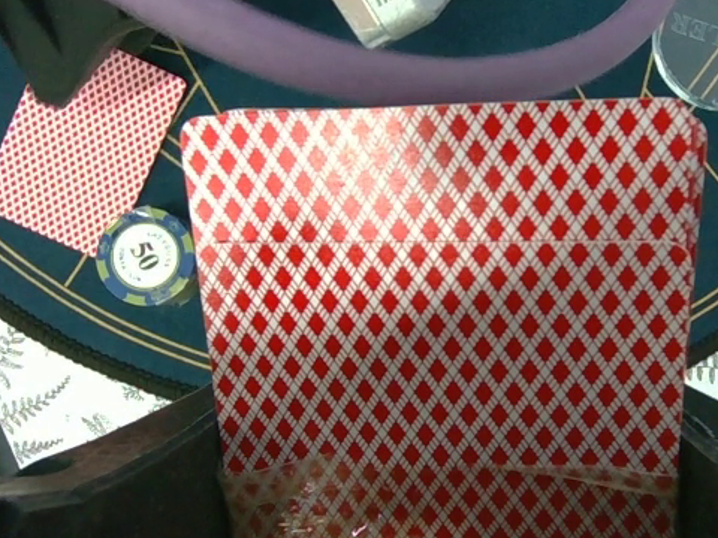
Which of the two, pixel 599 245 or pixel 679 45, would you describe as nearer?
pixel 599 245

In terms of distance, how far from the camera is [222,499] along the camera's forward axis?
3.72 inches

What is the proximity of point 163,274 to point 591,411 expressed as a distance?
0.225 meters

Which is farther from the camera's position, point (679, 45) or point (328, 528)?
point (679, 45)

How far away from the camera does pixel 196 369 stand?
0.299 meters

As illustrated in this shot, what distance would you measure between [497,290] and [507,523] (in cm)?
3.2

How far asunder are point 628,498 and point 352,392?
1.55 inches

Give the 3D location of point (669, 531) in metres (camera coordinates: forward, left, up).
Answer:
(0.083, -0.042, -0.036)

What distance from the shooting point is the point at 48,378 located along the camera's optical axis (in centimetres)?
31.1

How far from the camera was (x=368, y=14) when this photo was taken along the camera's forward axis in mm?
184

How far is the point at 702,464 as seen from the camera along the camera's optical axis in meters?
0.074

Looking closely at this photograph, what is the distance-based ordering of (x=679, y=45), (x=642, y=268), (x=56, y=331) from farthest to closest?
(x=56, y=331) → (x=679, y=45) → (x=642, y=268)

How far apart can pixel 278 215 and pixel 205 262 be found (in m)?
0.012

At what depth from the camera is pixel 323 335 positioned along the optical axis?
0.087m

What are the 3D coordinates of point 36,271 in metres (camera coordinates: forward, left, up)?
(0.308, 0.141, -0.001)

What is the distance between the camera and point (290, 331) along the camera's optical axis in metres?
0.088

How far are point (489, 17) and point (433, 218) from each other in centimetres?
23.7

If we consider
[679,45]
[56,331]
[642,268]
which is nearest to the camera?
[642,268]

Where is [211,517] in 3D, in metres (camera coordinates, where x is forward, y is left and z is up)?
(0.091, 0.019, -0.034)

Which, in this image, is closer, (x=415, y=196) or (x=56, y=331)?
(x=415, y=196)

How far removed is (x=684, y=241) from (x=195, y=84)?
264 millimetres

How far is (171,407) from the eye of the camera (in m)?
0.105

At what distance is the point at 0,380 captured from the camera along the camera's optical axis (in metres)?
0.314
